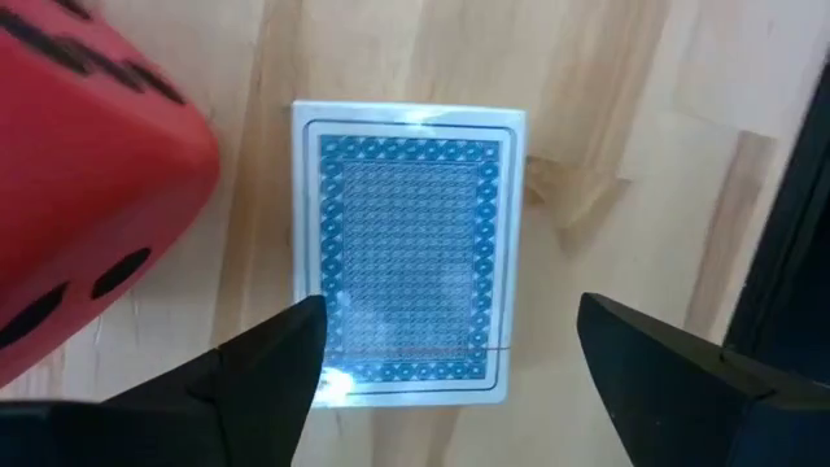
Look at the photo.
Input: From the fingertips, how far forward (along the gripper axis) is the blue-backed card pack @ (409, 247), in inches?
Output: Roughly 0.7 in ahead of the tips.
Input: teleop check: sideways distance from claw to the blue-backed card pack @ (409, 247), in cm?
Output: I'd say 1.3 cm left.
